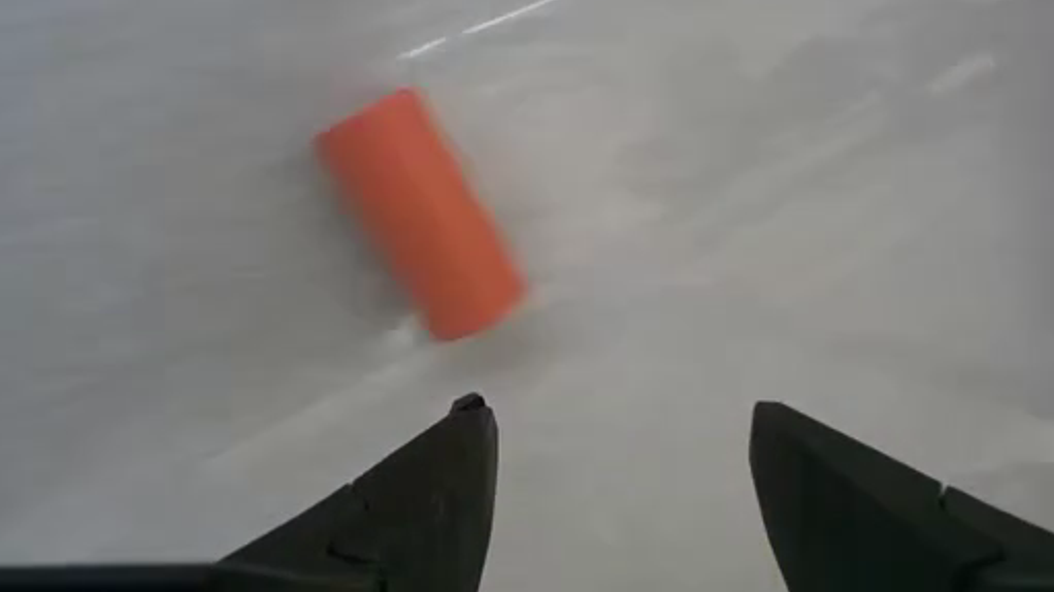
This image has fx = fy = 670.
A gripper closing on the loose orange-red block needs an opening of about 30 mm.
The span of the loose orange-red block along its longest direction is 61 mm.
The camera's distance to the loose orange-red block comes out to 166 mm.
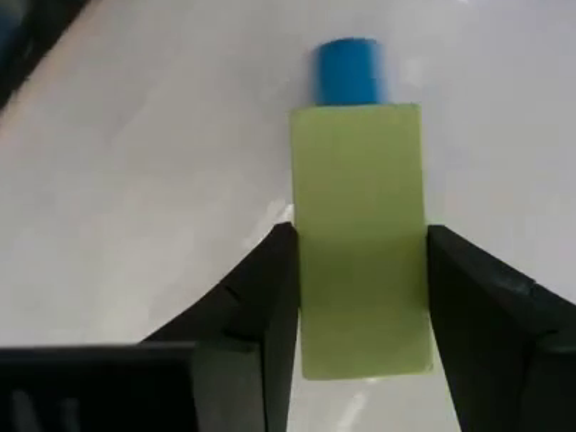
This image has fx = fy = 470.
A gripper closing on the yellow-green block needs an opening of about 27 mm.
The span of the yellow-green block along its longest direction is 59 mm.
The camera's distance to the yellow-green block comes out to 100 mm.
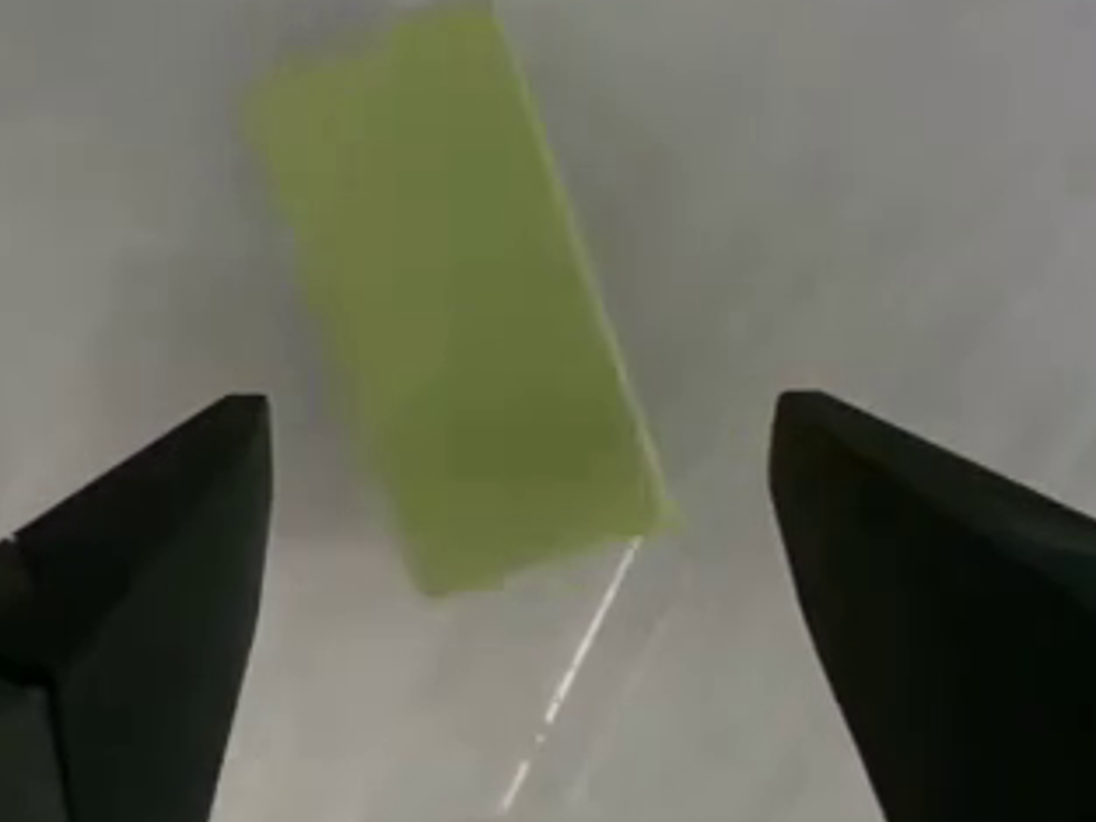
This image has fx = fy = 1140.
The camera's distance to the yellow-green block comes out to 121 mm.
